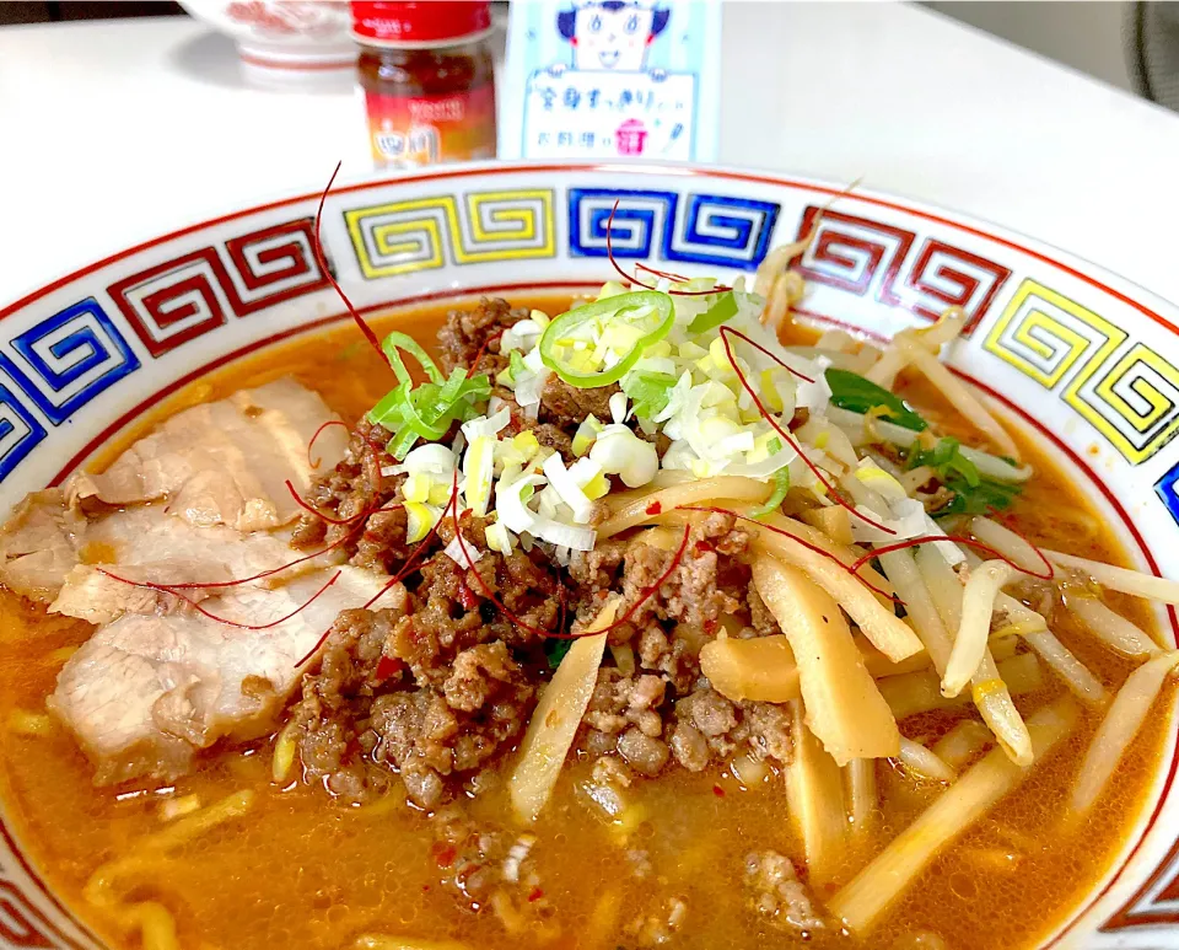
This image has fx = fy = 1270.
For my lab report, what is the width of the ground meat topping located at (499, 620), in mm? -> 81 mm
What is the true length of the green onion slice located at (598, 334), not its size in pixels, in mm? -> 25 mm
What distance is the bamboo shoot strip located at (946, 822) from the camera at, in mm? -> 198 mm
